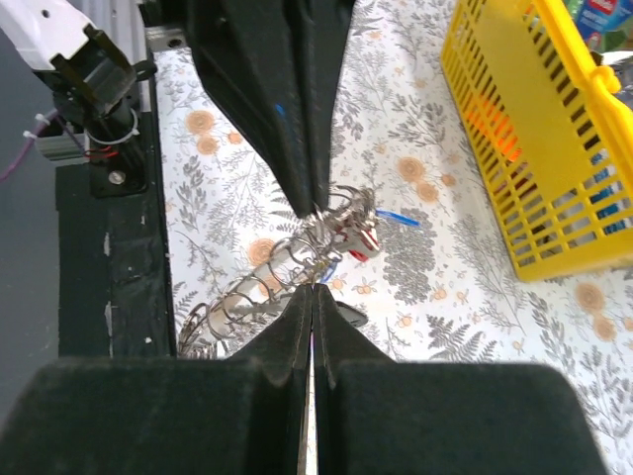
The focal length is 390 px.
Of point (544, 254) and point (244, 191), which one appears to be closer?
point (544, 254)

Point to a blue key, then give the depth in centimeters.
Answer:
[398, 217], 51.9 centimeters

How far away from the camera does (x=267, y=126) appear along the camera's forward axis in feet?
0.512

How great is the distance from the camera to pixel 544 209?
42.2 centimetres

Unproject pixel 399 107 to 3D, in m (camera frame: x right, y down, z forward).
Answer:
(0.124, -0.203, 0.585)

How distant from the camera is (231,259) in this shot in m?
0.479

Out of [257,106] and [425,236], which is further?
[425,236]

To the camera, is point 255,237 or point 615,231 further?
point 255,237

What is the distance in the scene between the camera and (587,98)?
32.5 centimetres

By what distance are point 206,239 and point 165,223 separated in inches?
2.28

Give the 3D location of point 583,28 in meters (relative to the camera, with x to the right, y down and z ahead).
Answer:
(0.319, -0.256, 0.461)

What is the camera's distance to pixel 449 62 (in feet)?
1.921

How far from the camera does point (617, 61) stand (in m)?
0.476

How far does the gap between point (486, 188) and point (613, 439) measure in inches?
13.28

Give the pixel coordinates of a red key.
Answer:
(358, 240)

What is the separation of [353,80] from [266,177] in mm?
216

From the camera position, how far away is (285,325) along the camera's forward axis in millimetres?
100

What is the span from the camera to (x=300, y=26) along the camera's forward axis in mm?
125

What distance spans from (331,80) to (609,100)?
28.4 cm
